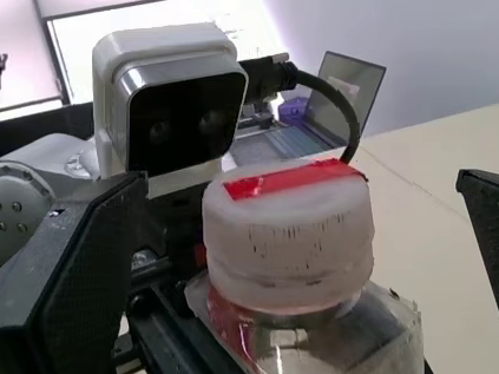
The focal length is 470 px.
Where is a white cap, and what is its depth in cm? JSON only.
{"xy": [289, 250], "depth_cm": 9.3}
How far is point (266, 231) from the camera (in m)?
0.09
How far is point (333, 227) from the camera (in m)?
0.09
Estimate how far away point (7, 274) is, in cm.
6.5
